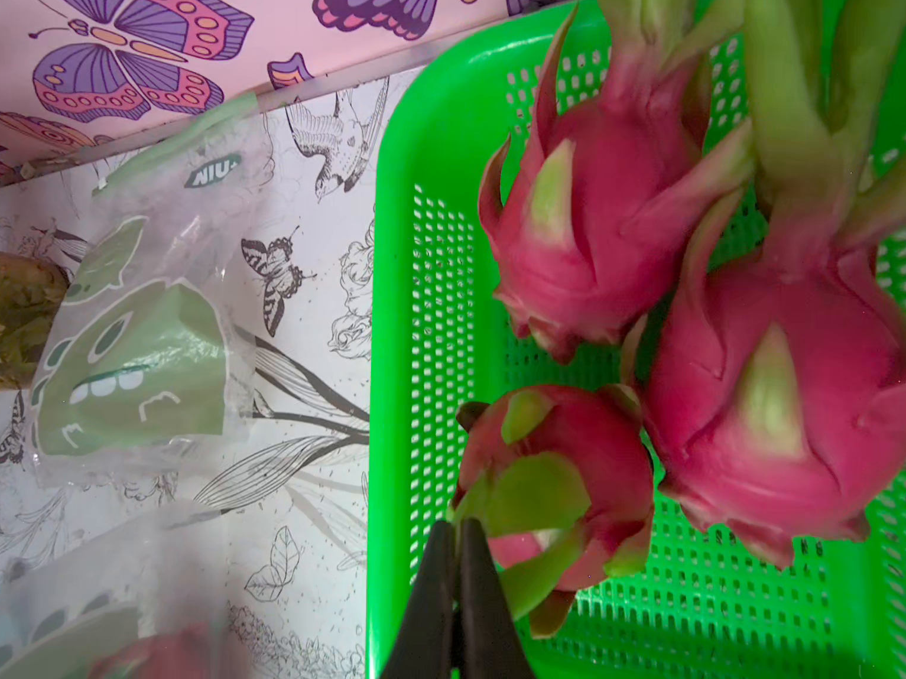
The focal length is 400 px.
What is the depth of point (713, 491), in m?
0.17
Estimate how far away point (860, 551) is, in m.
0.20
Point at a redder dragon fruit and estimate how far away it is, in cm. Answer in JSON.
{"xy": [616, 187], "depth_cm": 16.9}
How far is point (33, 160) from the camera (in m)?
0.55
